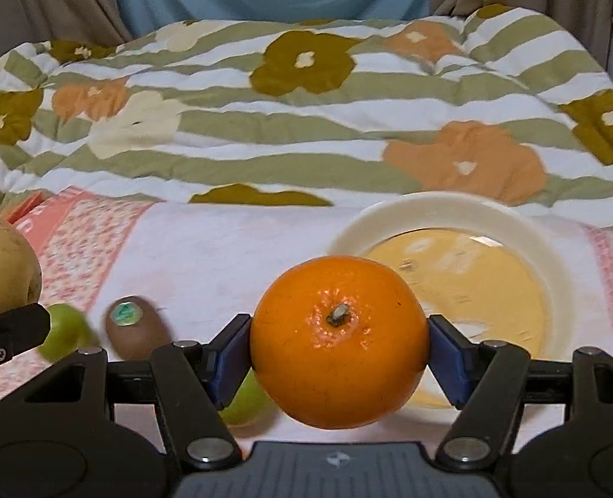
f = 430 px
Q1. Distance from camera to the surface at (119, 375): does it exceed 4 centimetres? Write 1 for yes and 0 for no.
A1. 1

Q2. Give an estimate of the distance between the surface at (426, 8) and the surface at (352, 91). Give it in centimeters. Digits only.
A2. 77.0

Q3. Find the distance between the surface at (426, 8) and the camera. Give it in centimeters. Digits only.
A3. 131.4

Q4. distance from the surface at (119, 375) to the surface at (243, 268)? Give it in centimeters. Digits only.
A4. 28.8

